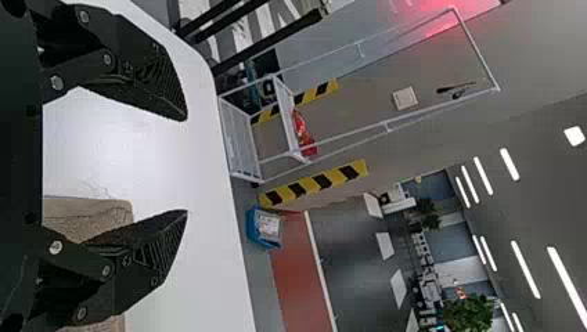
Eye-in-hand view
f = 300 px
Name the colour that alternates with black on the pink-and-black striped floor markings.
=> Yellow
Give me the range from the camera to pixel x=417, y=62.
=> I'd estimate 1.90 meters.
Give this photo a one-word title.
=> Workspace
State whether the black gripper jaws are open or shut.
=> Open
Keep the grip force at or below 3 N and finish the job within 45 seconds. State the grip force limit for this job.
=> 3 N
